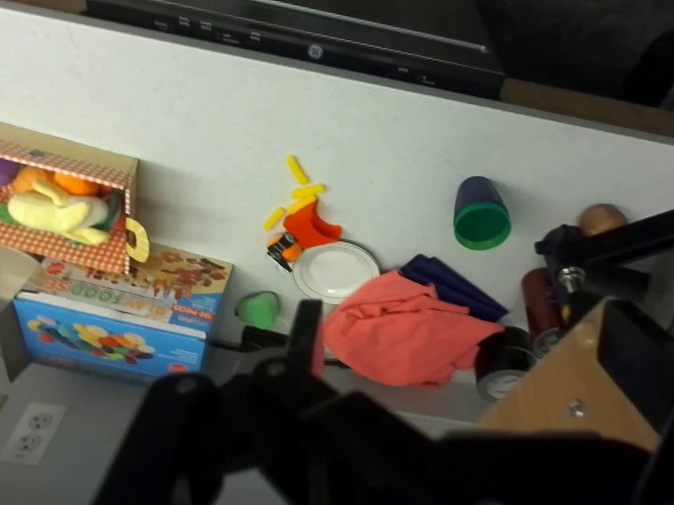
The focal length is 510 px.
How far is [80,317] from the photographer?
31.56 inches

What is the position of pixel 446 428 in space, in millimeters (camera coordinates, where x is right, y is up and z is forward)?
(220, -354, 1026)

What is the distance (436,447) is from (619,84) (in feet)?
5.587

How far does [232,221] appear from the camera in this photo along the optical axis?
2.850 feet

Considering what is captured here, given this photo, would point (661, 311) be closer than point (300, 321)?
No

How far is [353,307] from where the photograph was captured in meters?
0.946

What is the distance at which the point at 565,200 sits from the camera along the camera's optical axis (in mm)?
779

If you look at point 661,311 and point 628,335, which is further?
point 661,311

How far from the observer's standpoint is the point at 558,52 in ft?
4.724

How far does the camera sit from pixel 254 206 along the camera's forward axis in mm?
841

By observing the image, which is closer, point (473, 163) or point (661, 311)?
point (473, 163)

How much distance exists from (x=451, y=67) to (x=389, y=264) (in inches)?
13.74

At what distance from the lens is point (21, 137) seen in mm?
754

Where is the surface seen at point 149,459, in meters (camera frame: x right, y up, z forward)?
(-0.032, -0.035, 0.089)

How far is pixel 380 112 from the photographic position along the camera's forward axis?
0.709 metres

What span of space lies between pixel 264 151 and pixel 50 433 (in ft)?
2.073

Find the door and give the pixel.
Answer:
[559,407]
